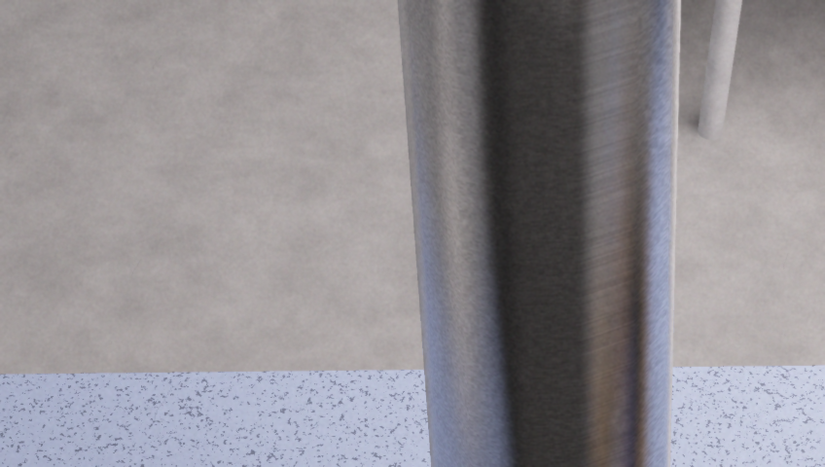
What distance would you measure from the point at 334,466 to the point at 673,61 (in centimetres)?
61.7

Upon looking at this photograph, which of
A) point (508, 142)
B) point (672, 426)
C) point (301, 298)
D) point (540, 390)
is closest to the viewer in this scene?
point (508, 142)

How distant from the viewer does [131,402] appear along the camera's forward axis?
3.660 ft

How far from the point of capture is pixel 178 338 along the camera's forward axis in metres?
2.153

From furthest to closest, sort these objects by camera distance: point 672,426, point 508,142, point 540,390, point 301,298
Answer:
point 301,298 → point 672,426 → point 540,390 → point 508,142

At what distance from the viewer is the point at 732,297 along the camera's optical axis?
7.234ft

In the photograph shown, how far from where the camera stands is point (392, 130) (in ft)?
7.848

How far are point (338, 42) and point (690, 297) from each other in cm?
56.7

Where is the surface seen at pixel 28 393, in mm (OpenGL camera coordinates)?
(-203, -85, -1119)

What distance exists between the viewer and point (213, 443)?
3.595 feet

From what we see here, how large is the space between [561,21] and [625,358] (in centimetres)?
10.5

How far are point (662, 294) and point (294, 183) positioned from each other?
5.918 ft

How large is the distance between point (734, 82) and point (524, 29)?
2029mm

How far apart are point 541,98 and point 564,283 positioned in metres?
0.054

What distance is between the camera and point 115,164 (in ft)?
7.692

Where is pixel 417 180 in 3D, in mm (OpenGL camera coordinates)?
(1, 13, -520)

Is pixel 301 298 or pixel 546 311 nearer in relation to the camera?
pixel 546 311

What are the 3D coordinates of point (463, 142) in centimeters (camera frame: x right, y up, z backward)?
(1.2, 2.1, -49.3)

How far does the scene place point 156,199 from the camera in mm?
2304

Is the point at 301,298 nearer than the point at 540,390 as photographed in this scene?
No

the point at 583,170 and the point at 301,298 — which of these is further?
the point at 301,298

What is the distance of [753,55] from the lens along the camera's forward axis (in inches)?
98.35

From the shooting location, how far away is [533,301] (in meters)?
0.514
